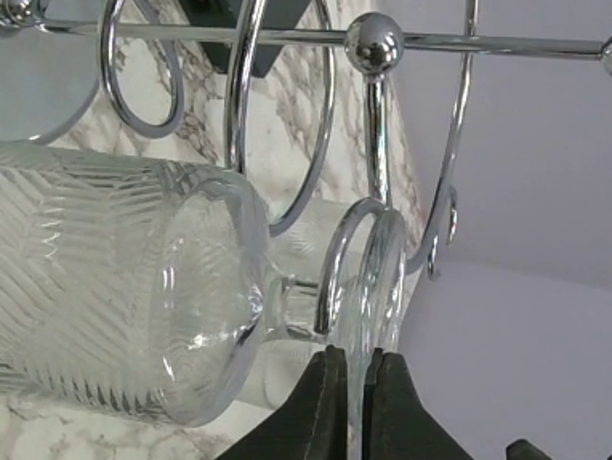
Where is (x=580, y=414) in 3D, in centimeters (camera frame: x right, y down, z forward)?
(41.0, 27.5, 87.6)

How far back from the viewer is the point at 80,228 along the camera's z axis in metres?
0.14

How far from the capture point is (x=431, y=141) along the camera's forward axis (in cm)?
90.0

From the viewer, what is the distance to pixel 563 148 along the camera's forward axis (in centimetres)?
80.7

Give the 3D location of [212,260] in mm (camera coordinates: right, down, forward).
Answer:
(-21, 7, 147)

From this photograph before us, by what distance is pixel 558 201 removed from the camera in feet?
2.90

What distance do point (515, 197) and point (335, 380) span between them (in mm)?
861

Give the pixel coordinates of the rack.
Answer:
[374,44]

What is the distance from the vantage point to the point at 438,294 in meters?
1.08

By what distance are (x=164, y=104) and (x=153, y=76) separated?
0.02 m

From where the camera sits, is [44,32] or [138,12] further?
[138,12]

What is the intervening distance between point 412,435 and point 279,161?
53.1cm

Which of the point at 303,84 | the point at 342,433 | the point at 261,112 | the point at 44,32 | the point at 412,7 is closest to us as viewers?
the point at 342,433

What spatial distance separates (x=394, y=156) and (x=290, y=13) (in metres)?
0.40

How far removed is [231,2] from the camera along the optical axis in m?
0.44

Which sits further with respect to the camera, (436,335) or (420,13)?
(436,335)

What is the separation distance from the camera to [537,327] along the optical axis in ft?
3.23

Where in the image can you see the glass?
[64, 289]

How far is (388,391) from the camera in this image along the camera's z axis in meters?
0.11
